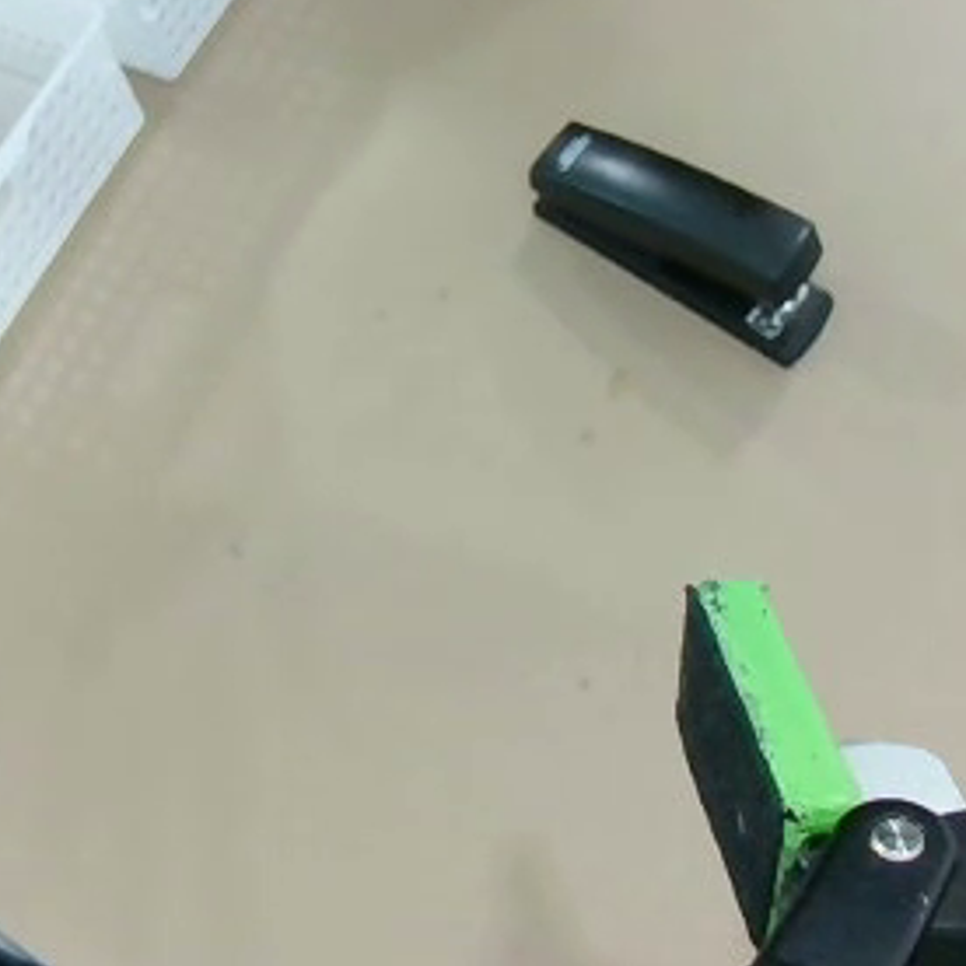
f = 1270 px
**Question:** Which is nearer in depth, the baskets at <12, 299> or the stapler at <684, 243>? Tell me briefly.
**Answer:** Should be the stapler.

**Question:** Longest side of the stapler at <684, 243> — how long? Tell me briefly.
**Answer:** 4.6 inches.

